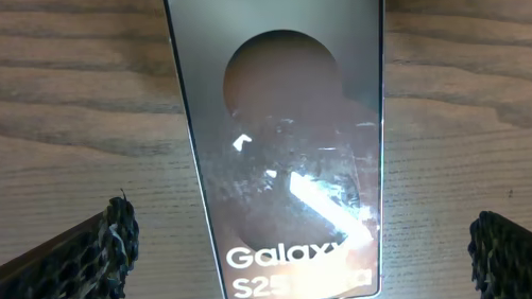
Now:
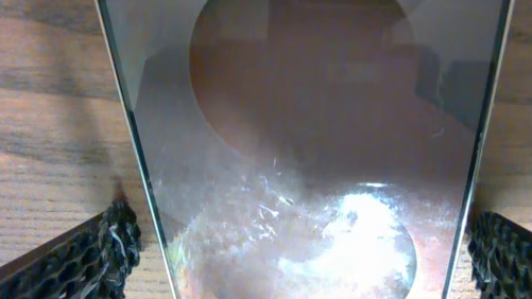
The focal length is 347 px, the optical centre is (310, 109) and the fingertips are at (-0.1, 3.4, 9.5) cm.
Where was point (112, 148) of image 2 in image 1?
[171, 143]
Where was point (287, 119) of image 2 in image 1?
[275, 116]
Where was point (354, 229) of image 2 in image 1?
[319, 178]
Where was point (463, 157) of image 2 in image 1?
[375, 128]
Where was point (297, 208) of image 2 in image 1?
[285, 167]
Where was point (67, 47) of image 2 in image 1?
[148, 85]
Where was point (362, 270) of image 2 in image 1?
[326, 207]
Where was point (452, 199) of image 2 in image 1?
[373, 154]
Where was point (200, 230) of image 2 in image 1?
[226, 191]
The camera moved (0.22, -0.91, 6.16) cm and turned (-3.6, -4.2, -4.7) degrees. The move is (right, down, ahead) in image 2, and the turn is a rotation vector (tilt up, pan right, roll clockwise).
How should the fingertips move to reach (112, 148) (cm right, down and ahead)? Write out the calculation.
Same point in image 1: (171, 143)
Lens distortion: small
Without the rotation = (171, 143) rotated by (3.6, 4.2, 4.7) degrees = (199, 110)
Shift in x = 199 − 112 = 87 px
Pixels from centre = 199 − 310 = -111 px
Depth = (focal length × move right − pixels from centre × move ahead) / shift = (347 × 0.22 − (-111) × 6.16) / 87 = (76.34 − (-683.76)) / 87 = 760.1 / 87 = 8.7 cm
Right of the camera = (x − centre x) × depth / focal length = (112 − 310) × 8.7 / 347 = -5.0 cm
Down from the camera = (y − centre y) × depth / focal length = (148 − 109) × 8.7 / 347 = 1.0 cm
Offset = (right, down, depth) − fingertips = (-5.0, 1.0, 8.7) − (-0.1, 3.4, 9.5) = (-4.9, -2.4, -0.8) cm
Would closing now pinch that exact spot? no
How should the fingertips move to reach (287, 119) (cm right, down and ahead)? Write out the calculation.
Same point in image 1: (275, 116)
Lens distortion: small
Without the rotation = (275, 116) rotated by (3.6, 4.2, 4.7) degrees = (301, 92)
Shift in y = 92 − 119 = -27 px
Pixels from centre = 92 − 109 = -17 px
Depth = (focal length × move down − pixels from centre × move ahead) / shift = (347 × (-0.91) − (-17) × 6.16) / (-27) = (-315.77 − (-104.72)) / (-27) = -211.05 / (-27) = 7.8 cm
Right of the camera = (x − centre x) × depth / focal length = (287 − 310) × 7.8 / 347 = -0.5 cm
Down from the camera = (y − centre y) × depth / focal length = (119 − 109) × 7.8 / 347 = 0.2 cm
Offset = (right, down, depth) − fingertips = (-0.5, 0.2, 7.8) − (-0.1, 3.4, 9.5) = (-0.4, -3.2, -1.7) cm
Would closing now pinch that exact spot? no
